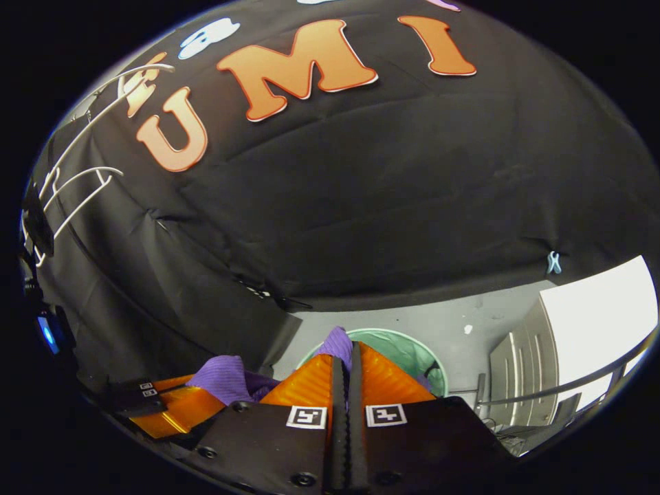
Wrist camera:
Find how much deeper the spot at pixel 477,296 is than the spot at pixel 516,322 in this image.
Around 0.215 m.
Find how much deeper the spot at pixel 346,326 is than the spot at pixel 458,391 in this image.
Around 0.509 m.
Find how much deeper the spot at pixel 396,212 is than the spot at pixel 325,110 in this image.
Around 0.230 m.
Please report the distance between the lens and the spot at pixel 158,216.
Around 0.737 m.
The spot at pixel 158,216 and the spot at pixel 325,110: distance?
Around 0.825 m.
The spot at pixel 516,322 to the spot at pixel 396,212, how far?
Around 0.902 m.
